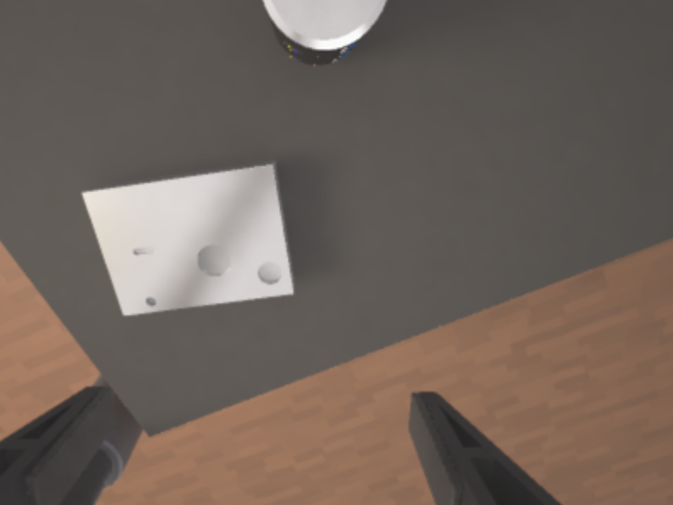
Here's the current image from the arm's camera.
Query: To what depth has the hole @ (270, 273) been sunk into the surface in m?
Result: Roughly 0.009 m
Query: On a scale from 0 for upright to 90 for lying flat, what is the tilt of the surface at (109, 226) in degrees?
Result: Roughly 90°
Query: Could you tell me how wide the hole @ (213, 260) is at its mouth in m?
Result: Roughly 0.030 m
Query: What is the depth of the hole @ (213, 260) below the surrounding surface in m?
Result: Roughly 0.006 m
